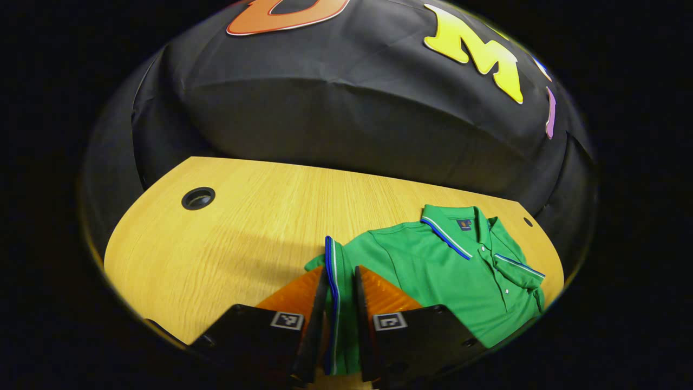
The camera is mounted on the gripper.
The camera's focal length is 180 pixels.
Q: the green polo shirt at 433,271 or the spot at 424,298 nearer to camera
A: The spot at 424,298, I think.
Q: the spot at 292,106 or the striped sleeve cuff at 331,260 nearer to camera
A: The striped sleeve cuff at 331,260, I think.
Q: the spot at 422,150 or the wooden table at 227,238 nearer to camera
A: The wooden table at 227,238, I think.
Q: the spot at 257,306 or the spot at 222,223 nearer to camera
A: The spot at 257,306, I think.
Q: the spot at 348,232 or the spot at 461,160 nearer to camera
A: The spot at 348,232, I think.
